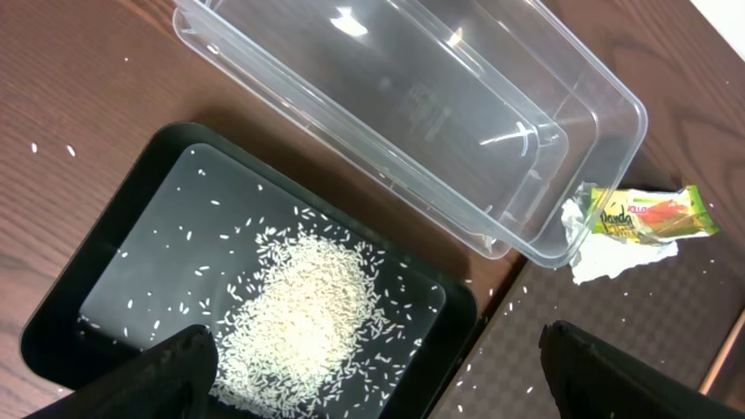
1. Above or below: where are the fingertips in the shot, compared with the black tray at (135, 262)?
below
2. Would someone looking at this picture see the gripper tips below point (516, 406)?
no
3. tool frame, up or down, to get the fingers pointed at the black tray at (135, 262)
down
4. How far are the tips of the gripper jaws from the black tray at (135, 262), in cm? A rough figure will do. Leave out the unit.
25
